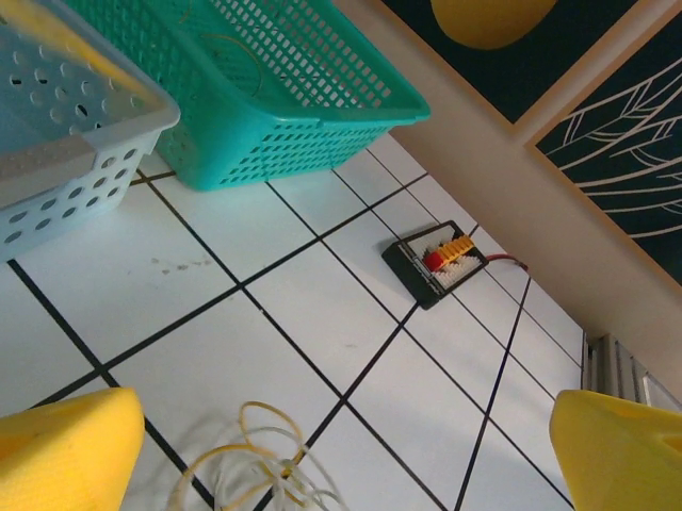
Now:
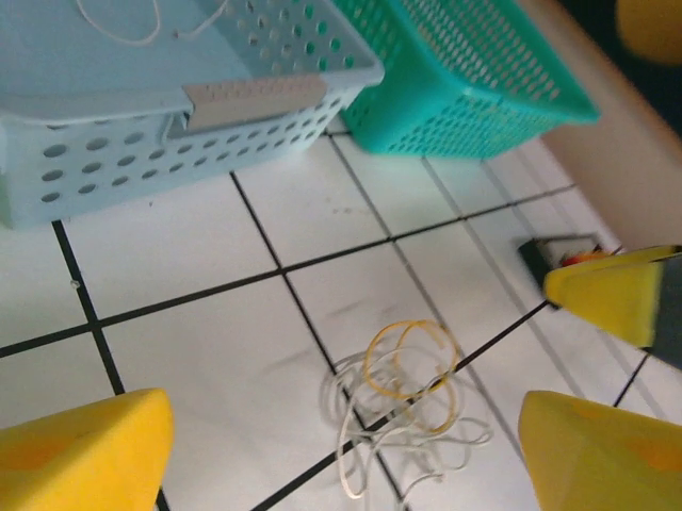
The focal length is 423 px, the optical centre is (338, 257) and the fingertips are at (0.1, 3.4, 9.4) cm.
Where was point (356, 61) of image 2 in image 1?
[145, 104]
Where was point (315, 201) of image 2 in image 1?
[138, 266]
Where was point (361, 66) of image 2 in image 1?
[151, 110]
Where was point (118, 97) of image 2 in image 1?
out of view
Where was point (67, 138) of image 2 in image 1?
out of view
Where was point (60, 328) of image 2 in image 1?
out of view
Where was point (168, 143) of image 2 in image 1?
out of view
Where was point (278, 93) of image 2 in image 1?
[22, 173]
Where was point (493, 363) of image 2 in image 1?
[373, 388]
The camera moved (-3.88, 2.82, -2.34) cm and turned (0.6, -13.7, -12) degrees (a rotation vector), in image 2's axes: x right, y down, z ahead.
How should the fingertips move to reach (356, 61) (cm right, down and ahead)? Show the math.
Match in image 1: (145, 104)
Lens distortion: small
With the camera's turn undone = (145, 104) rotated by (-0.6, 13.7, 12) degrees = (289, 95)
Parallax in x = 289 − 356 = -67 px
Pixels from centre = 289 − 338 = -49 px
Depth = (focal length × move right − pixels from centre × move ahead) ÷ parallax = (423 × (-3.88) − (-49) × (-2.34)) ÷ (-67) = (-1641.24 − 114.66) ÷ (-67) = -1755.9 ÷ (-67) = 26.2 cm
Right of the camera = (x − centre x) × depth ÷ focal length = (356 − 338) × 26.2 ÷ 423 = 1.1 cm
Down from the camera = (y − centre y) × depth ÷ focal length = (61 − 257) × 26.2 ÷ 423 = -12.1 cm
From the fingertips = (right, down, depth) − fingertips = (1.1, -12.1, 26.2) − (0.1, 3.4, 9.4) = (1.0, -15.5, 16.8) cm
Between the fingers? no
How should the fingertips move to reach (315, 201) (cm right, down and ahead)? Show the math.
Match in image 1: (138, 266)
Lens distortion: small
With the camera's turn undone = (138, 266) rotated by (-0.6, 13.7, 12) degrees = (252, 241)
Parallax in x = 252 − 315 = -63 px
Pixels from centre = 252 − 338 = -86 px
Depth = (focal length × move right − pixels from centre × move ahead) ÷ parallax = (423 × (-3.88) − (-86) × (-2.34)) ÷ (-63) = (-1641.24 − 201.24) ÷ (-63) = -1842.48 ÷ (-63) = 29.2 cm
Right of the camera = (x − centre x) × depth ÷ focal length = (315 − 338) × 29.2 ÷ 423 = -1.6 cm
Down from the camera = (y − centre y) × depth ÷ focal length = (201 − 257) × 29.2 ÷ 423 = -3.9 cm
From the fingertips = (right, down, depth) − fingertips = (-1.6, -3.9, 29.2) − (0.1, 3.4, 9.4) = (-1.7, -7.3, 19.8) cm
Between the fingers? no
